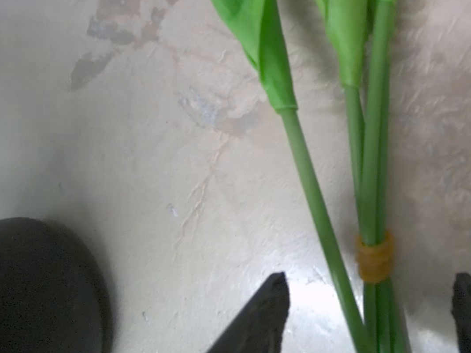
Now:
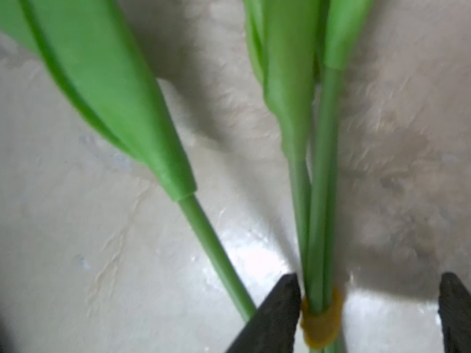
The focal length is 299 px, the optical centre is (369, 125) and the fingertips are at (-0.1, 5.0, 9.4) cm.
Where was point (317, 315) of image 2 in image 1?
[371, 246]
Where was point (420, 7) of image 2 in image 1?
out of view
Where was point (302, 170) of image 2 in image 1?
[358, 106]
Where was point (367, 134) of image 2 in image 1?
[418, 76]
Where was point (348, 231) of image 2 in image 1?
[401, 174]
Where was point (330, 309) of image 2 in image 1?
[383, 244]
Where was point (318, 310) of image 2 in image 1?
[371, 243]
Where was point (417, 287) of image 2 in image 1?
out of view
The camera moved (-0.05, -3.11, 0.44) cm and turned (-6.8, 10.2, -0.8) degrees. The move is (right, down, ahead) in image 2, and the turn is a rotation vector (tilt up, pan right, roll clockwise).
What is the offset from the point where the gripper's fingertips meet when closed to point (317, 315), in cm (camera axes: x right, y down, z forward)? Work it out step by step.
Match in image 1: (371, 246)
Lens distortion: small
With the camera's turn undone = (371, 246) rotated by (6.8, -10.2, 0.8) degrees = (317, 207)
Shift in y = 207 − 315 = -108 px
Pixels from centre = 207 − 125 = 82 px
Depth = (focal length × move down − pixels from centre × move ahead) / shift = (299 × (-3.11) − 82 × 0.44) / (-108) = (-929.89 − 36.08) / (-108) = -965.97 / (-108) = 8.9 cm
Right of the camera ≈ -1.5 cm
Down from the camera ≈ 5.3 cm
Offset = (right, down, depth) − fingertips = (-1.5, 5.3, 8.9) − (-0.1, 5.0, 9.4) = (-1.4, 0.3, -0.5) cm
Between the fingers? yes
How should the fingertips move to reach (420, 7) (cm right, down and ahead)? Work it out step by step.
Match in image 1: out of view, so can't triangulate
Depth ≈ 9.2 cm
Right of the camera ≈ 1.6 cm
Down from the camera ≈ -3.4 cm
Offset = (right, down, depth) − fingertips = (1.6, -3.4, 9.2) − (-0.1, 5.0, 9.4) = (1.7, -8.4, -0.2) cm
Between the fingers? no
